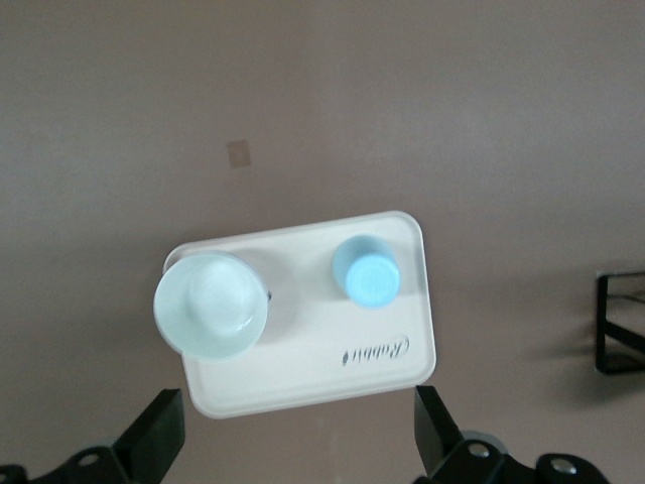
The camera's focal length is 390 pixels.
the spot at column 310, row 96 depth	44.1 cm
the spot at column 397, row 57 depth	43.8 cm
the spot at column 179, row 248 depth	45.8 cm
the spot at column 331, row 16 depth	42.9 cm
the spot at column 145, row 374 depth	48.2 cm
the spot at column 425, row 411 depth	13.1 cm
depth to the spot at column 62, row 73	42.7 cm
